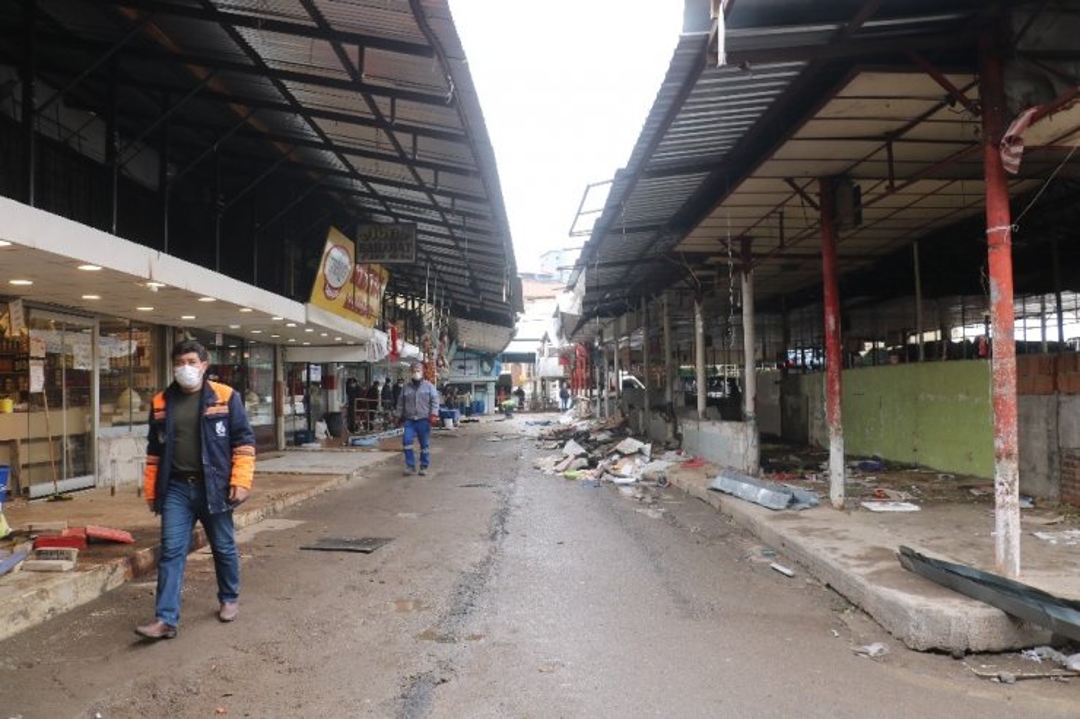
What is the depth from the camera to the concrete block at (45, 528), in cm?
711.7
